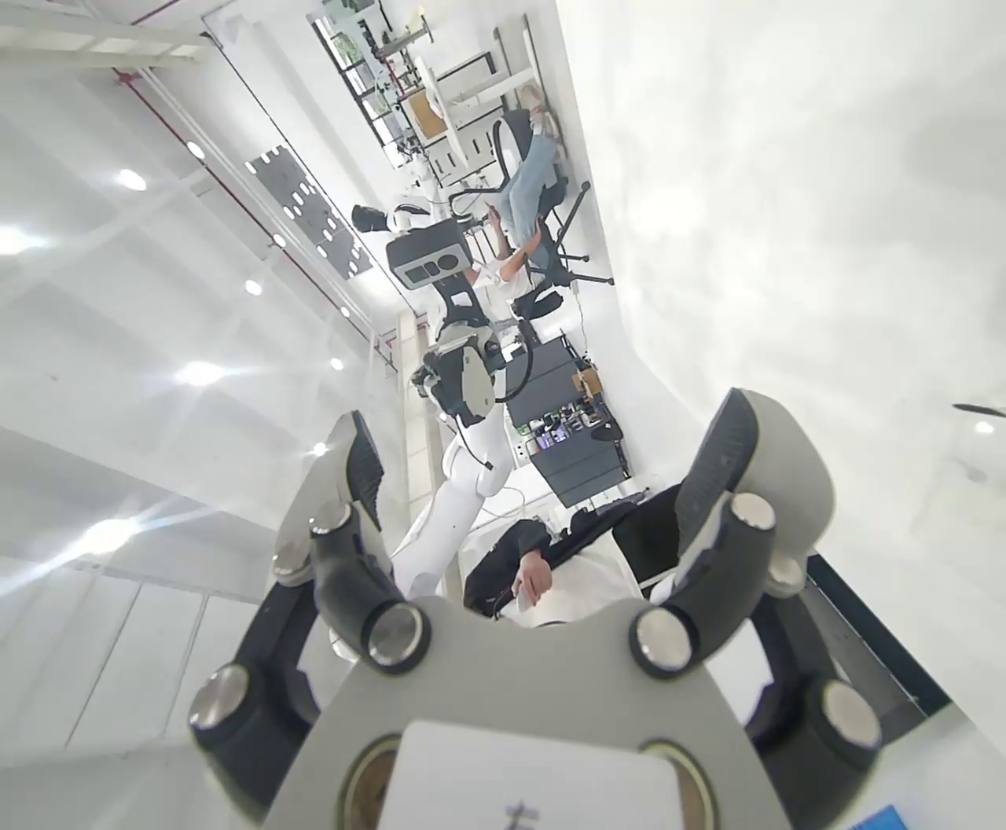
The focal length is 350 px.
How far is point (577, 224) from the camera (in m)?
2.52
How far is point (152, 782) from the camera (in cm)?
226.9
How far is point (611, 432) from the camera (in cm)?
459.5
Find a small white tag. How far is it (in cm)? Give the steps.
Position in the image: (456, 776)
Endpoints: (392, 775), (675, 775)
Apparent size = 675 - 392 = 283 px
Physical size ≈ 3.6 cm
Distance = focal length · physical size / apparent size = 350 · 3.6 / 283 = 4.5 cm
